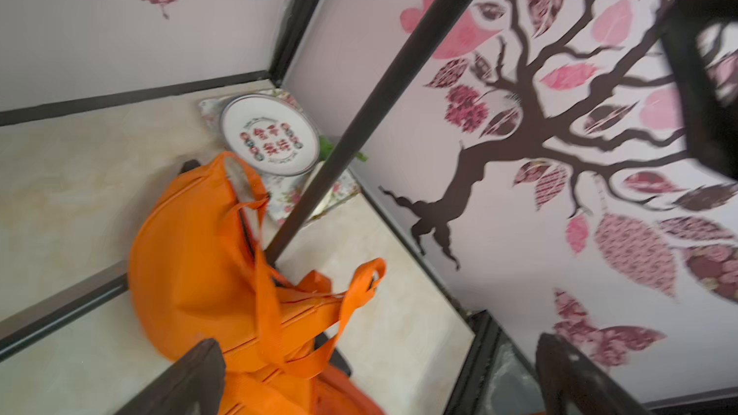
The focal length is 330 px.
Query: Tell me how much farther the gripper must advance to line up with the small orange sling bag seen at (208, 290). Use a full sentence.
Result: Measured along the approach axis, the fingertips are short of the small orange sling bag by 23 cm.
Query: To grab the small orange sling bag, do I steer left or right? Use a full sentence.
Result: To line up with the small orange sling bag, the gripper must shift left.
